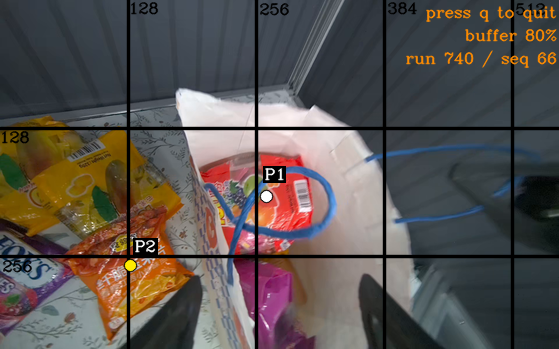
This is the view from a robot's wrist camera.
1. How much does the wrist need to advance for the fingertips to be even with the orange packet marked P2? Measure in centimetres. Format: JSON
{"estimate_cm": 14.4}
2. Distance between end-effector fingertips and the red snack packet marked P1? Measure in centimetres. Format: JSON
{"estimate_cm": 20.1}
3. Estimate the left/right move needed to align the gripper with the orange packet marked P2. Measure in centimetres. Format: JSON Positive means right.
{"right_cm": -21.8}
